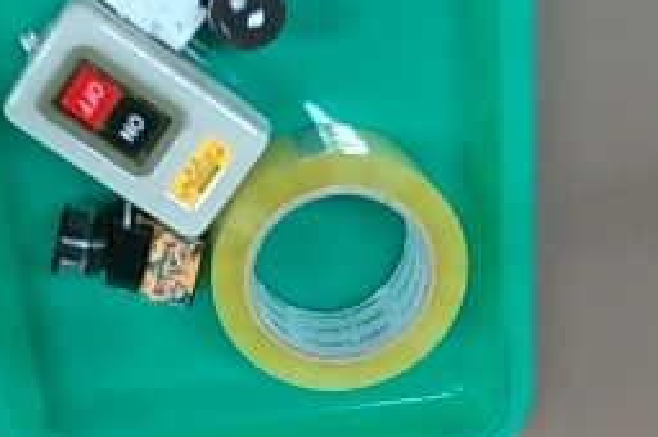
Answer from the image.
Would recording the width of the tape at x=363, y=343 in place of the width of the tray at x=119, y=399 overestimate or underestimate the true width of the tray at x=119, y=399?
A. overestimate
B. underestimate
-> B. underestimate
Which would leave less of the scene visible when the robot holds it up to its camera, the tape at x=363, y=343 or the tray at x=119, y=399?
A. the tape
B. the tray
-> B. the tray
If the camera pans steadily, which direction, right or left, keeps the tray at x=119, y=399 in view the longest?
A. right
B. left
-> B. left
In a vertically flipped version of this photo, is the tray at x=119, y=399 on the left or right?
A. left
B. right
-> A. left
